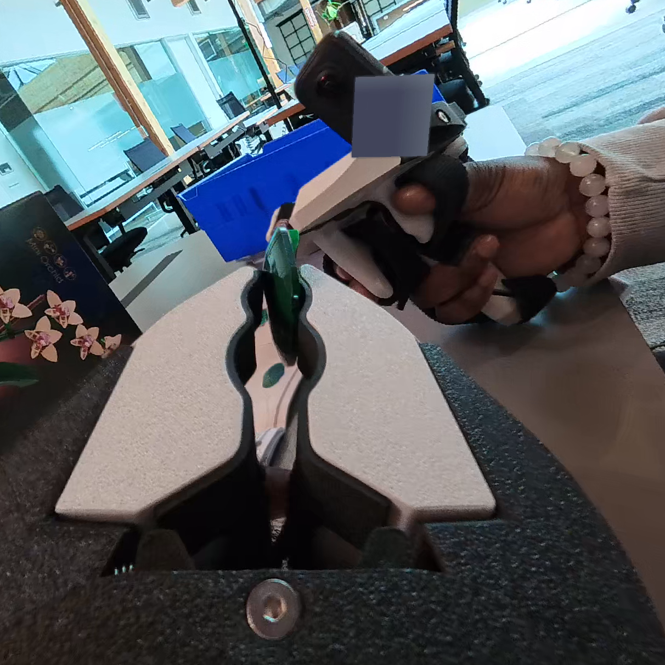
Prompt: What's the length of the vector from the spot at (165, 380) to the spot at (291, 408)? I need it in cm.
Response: Estimated: 20 centimetres.

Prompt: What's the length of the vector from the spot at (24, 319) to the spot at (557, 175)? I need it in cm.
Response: Estimated: 37 centimetres.

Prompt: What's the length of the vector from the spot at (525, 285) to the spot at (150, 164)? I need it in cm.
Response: Estimated: 418 centimetres.

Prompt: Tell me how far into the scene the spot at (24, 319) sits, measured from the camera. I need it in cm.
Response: Roughly 32 centimetres from the viewpoint.

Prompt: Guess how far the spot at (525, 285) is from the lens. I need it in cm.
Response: Roughly 25 centimetres from the viewpoint.

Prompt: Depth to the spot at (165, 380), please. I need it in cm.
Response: The depth is 8 centimetres.

